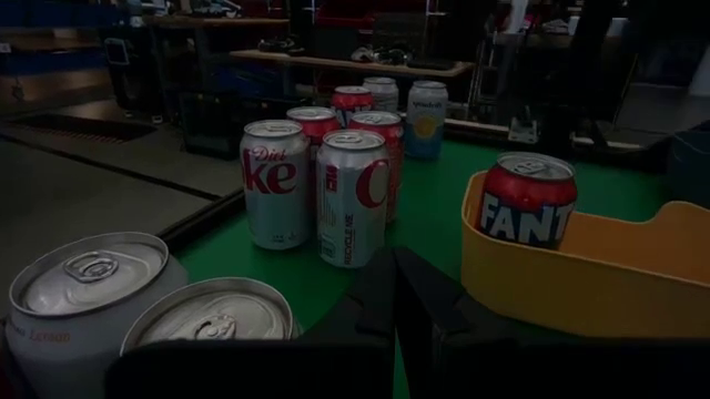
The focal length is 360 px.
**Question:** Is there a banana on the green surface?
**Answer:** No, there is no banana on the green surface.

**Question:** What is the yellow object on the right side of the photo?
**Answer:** It is an open plastic bin.

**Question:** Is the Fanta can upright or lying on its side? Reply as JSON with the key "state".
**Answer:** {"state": "upright"}

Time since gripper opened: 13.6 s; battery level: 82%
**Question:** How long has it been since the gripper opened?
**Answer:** 13.6 seconds

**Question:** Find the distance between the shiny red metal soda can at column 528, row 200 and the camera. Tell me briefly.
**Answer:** Close to 255 mm.

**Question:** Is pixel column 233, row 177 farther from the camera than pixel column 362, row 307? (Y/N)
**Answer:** Y

